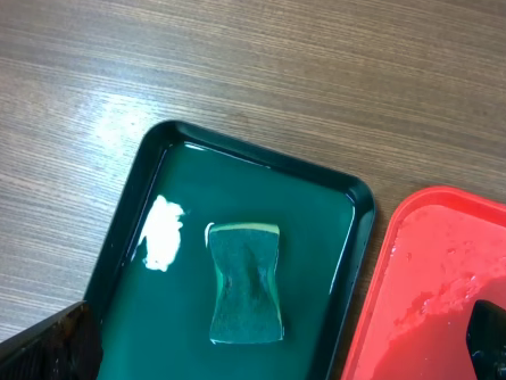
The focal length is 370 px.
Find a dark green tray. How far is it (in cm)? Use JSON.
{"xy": [222, 180], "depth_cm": 31.7}
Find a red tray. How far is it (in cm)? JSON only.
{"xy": [470, 250], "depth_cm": 31.6}
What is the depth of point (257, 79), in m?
0.336
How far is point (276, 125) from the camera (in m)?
0.331
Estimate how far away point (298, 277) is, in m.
0.308
